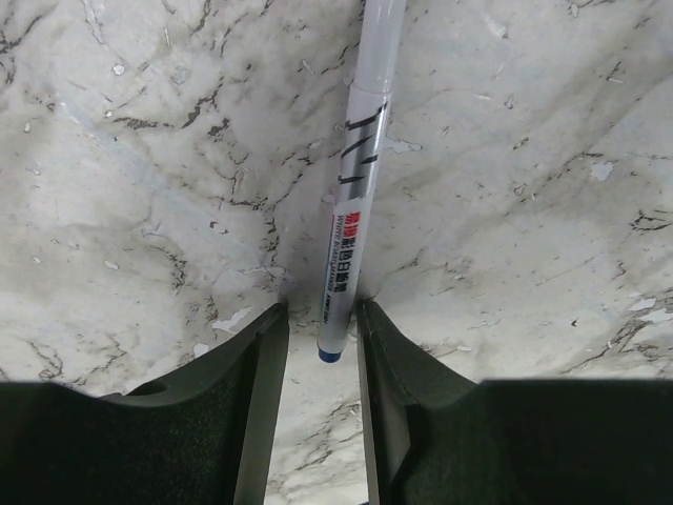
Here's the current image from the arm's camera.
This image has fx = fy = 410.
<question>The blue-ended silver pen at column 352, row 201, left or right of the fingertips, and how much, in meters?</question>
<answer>right by 0.011 m</answer>
